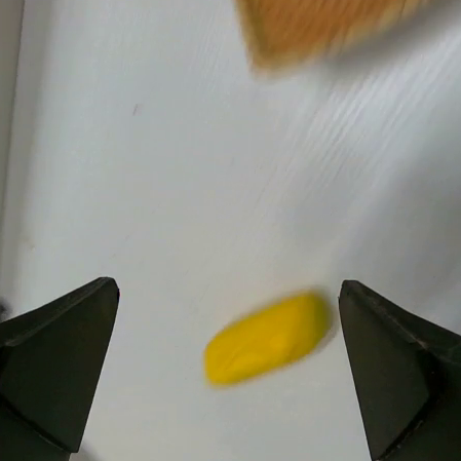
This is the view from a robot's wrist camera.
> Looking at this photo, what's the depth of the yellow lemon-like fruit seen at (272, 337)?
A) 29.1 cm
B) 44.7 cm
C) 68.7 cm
A
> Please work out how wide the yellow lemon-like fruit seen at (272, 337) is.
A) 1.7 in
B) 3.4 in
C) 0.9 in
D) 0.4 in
A
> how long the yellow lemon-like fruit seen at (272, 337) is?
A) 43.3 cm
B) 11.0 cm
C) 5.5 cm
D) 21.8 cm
B
